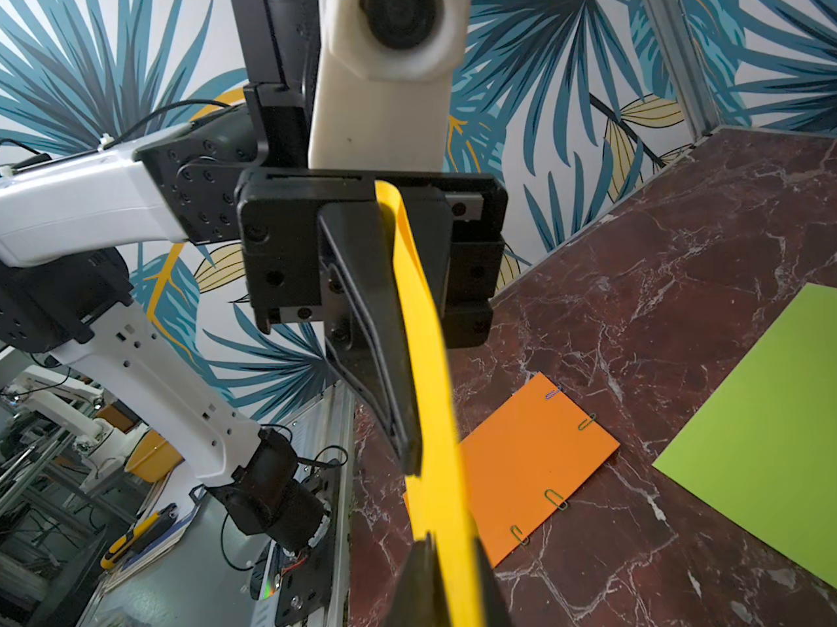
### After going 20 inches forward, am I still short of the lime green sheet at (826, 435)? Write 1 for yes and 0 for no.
0

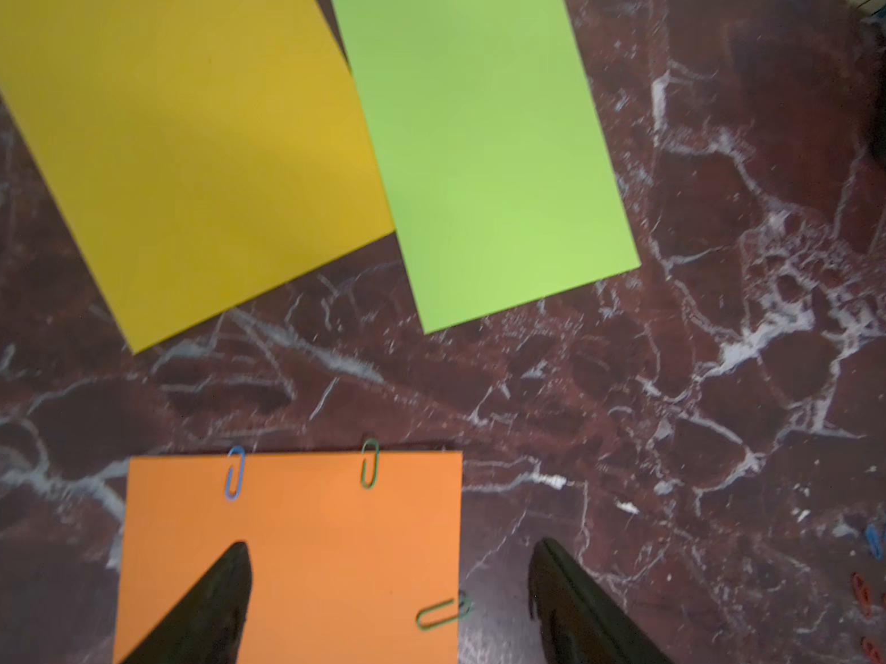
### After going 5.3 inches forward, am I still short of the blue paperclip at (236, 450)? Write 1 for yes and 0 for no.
0

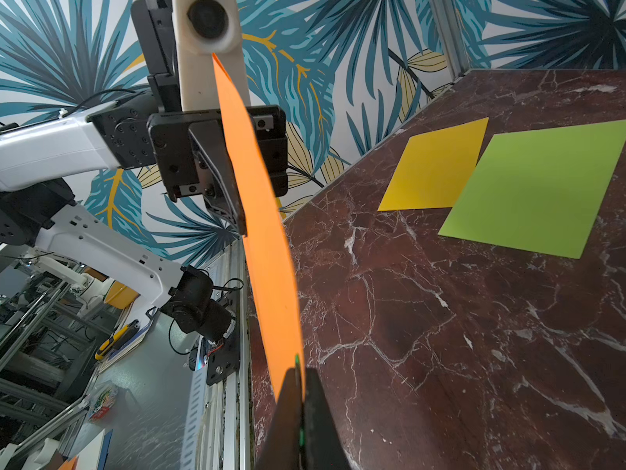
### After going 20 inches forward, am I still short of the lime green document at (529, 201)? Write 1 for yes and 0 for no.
0

